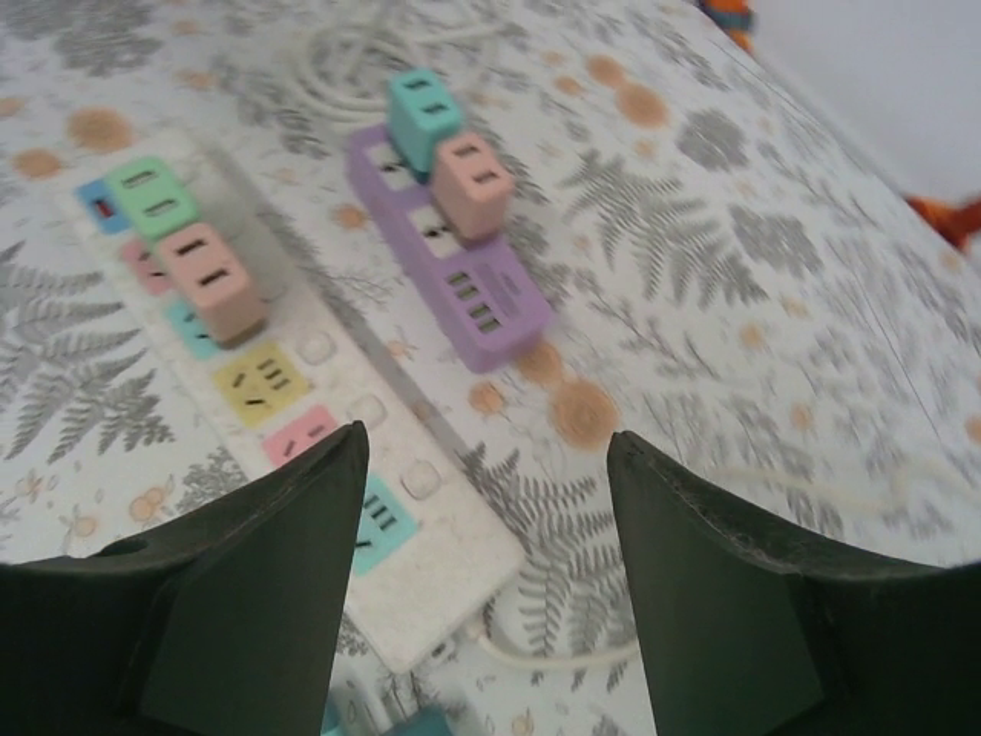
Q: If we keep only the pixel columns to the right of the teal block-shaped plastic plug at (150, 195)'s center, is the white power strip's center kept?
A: Yes.
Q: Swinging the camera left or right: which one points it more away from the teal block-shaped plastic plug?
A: Right.
